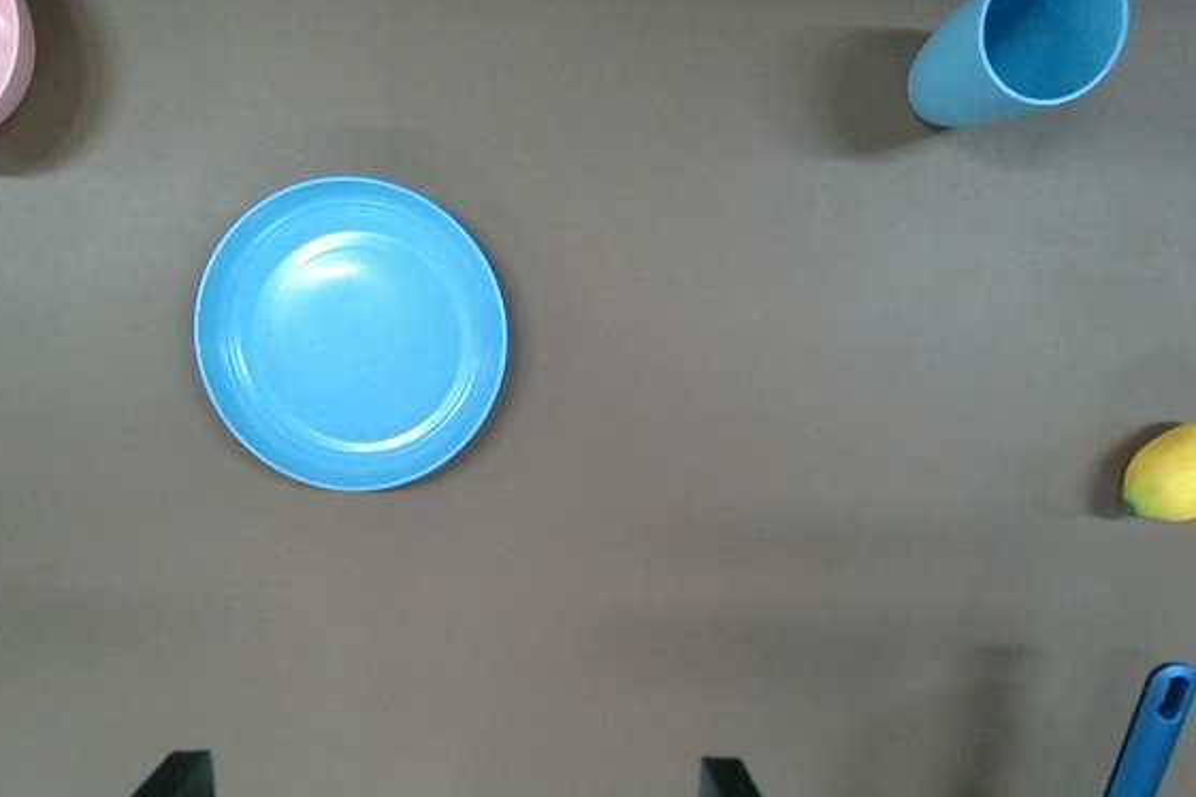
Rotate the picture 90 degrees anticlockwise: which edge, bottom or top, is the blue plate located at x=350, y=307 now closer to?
bottom
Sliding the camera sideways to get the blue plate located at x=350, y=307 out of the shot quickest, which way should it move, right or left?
right
